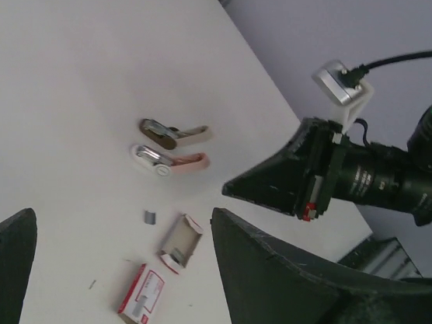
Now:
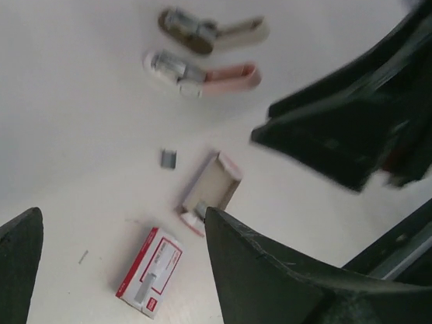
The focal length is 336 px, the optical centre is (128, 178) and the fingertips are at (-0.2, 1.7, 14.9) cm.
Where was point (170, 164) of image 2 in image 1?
[151, 221]
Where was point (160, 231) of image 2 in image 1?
[148, 265]
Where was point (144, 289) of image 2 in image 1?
[138, 307]
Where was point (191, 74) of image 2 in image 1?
[163, 160]
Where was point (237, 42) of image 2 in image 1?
[192, 141]
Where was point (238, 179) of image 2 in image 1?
[201, 233]
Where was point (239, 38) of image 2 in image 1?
[193, 138]
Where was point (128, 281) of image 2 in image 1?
[126, 301]
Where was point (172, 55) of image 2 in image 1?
[150, 148]
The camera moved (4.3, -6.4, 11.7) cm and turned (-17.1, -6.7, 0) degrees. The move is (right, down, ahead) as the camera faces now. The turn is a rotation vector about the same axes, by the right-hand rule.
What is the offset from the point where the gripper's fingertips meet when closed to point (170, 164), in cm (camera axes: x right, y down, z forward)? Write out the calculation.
Match in image 1: (151, 221)
Lens distortion: small
Without the rotation = (151, 221) rotated by (17.1, 6.7, 0) degrees = (192, 120)
Shift in y = 120 − 164 = -44 px
Pixels from centre = 120 − 178 = -58 px
Depth = (focal length × move down − pixels from centre × move ahead) / shift = (336 × (-6.4) − (-58) × 11.7) / (-44) = (-2150.4 − (-678.6)) / (-44) = -1471.8 / (-44) = 33.4 cm
Right of the camera = (x − centre x) × depth / focal length = (170 − 128) × 33.4 / 336 = 4.2 cm
Down from the camera = (y − centre y) × depth / focal length = (164 − 178) × 33.4 / 336 = -1.4 cm
From the fingertips = (right, down, depth) − fingertips = (4.2, -1.4, 33.4) − (-0.2, 1.7, 14.9) = (4.4, -3.1, 18.5) cm
If I closed now, would that point be between the fingertips? no
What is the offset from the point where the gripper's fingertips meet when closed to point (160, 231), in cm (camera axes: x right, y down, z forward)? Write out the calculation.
Match in image 1: (148, 265)
Lens distortion: small
Without the rotation = (148, 265) rotated by (17.1, 6.7, 0) degrees = (187, 163)
Shift in y = 163 − 231 = -68 px
Pixels from centre = 163 − 178 = -15 px
Depth = (focal length × move down − pixels from centre × move ahead) / shift = (336 × (-6.4) − (-15) × 11.7) / (-68) = (-2150.4 − (-175.5)) / (-68) = -1974.9 / (-68) = 29.0 cm
Right of the camera = (x − centre x) × depth / focal length = (160 − 128) × 29.0 / 336 = 2.8 cm
Down from the camera = (y − centre y) × depth / focal length = (231 − 178) × 29.0 / 336 = 4.6 cm
From the fingertips = (right, down, depth) − fingertips = (2.8, 4.6, 29.0) − (-0.2, 1.7, 14.9) = (3.0, 2.9, 14.1) cm
If I closed now, would that point be between the fingertips? no
